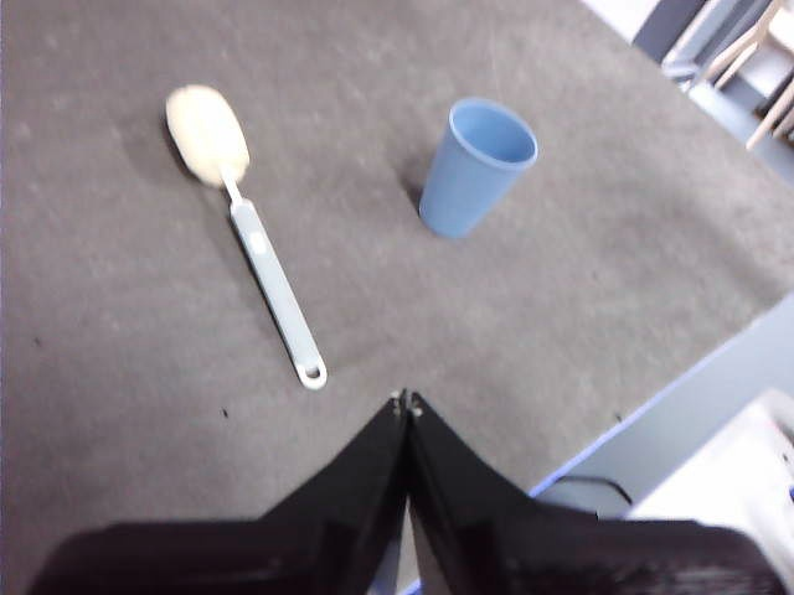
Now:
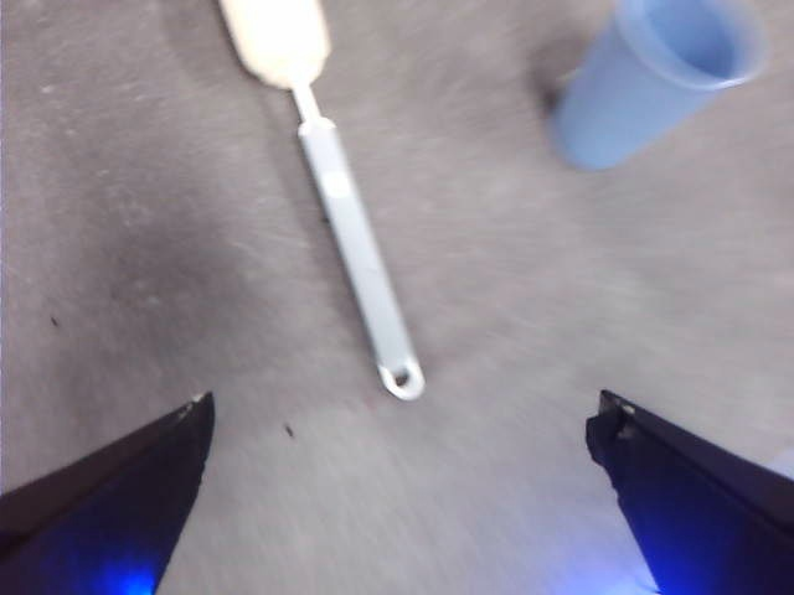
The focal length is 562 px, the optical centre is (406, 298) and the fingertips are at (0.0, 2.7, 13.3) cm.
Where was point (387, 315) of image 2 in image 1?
[300, 330]
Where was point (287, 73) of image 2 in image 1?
[219, 171]
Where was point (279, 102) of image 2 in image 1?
[214, 195]
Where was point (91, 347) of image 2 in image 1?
[67, 358]
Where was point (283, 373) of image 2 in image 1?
[219, 374]
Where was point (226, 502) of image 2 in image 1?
[176, 463]
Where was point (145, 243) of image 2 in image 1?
[110, 288]
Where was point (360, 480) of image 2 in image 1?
[282, 445]
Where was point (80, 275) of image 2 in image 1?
[57, 310]
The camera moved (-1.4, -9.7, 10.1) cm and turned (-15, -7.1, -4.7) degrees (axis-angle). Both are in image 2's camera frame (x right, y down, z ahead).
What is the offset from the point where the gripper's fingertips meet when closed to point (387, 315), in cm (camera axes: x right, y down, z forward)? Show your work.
Match in image 1: (300, 330)
Lens distortion: small
Without the rotation = (300, 330) rotated by (15, 7.1, 4.7) degrees = (373, 176)
Parallax in y = 176 - 315 = -139 px
Pixels from centre = 176 - 298 = -122 px
Depth = (focal length * move down - pixels from centre * move ahead) / parallax = (562 * (-9.7) - (-122) * 10.1) / (-139) = (-5451.4 - (-1232.2)) / (-139) = -4219.2 / (-139) = 30.4 cm
Right of the camera = (x - centre x) * depth / focal length = (387 - 406) * 30.4 / 562 = -1.0 cm
Down from the camera = (y - centre y) * depth / focal length = (315 - 298) * 30.4 / 562 = 0.9 cm
From the fingertips = (right, down, depth) - fingertips = (-1.0, 0.9, 30.4) - (0.0, 2.7, 13.3) = (-1.0, -1.8, 17.1) cm
Between the fingers? no
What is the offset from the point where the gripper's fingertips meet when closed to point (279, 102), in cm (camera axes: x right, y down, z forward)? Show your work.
Match in image 1: (214, 195)
Lens distortion: small
Without the rotation = (214, 195) rotated by (15, 7.1, 4.7) degrees = (291, 24)
Parallax in y = 24 - 102 = -78 px
Pixels from centre = 24 - 298 = -274 px
Depth = (focal length * move down - pixels from centre * move ahead) / parallax = (562 * (-9.7) - (-274) * 10.1) / (-78) = (-5451.4 - (-2767.4)) / (-78) = -2684 / (-78) = 34.4 cm
Right of the camera = (x - centre x) * depth / focal length = (279 - 406) * 34.4 / 562 = -7.8 cm
Down from the camera = (y - centre y) * depth / focal length = (102 - 298) * 34.4 / 562 = -12.0 cm
From the fingertips = (right, down, depth) - fingertips = (-7.8, -12.0, 34.4) - (0.0, 2.7, 13.3) = (-7.8, -14.7, 21.1) cm
Between the fingers? no
